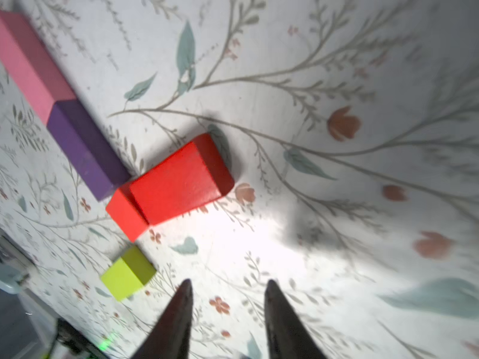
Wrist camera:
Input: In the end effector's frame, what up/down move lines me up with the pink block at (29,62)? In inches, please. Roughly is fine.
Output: The gripper's vertical error to the pink block at (29,62), expressed in its own frame, is 4 in up.
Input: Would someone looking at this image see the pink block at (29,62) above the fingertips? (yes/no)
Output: Yes.
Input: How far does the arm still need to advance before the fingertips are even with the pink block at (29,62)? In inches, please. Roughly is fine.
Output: Something like 3 in.
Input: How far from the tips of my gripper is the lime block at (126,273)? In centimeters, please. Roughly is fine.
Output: About 11 cm straight-line.
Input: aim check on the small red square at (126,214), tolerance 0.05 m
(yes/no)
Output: No.
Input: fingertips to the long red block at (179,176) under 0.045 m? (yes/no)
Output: No.
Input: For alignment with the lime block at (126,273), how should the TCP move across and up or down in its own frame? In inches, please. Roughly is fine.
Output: Move the gripper 3 in to the left and 2 in down.
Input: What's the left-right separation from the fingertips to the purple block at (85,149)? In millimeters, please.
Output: Something like 93 mm to the left.
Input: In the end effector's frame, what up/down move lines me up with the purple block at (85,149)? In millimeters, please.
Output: Go 45 mm up.
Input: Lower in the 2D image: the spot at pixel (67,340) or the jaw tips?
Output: In the 2D image, the spot at pixel (67,340) appears lower than the jaw tips.
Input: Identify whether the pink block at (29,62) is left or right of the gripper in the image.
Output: From what I can see, left.
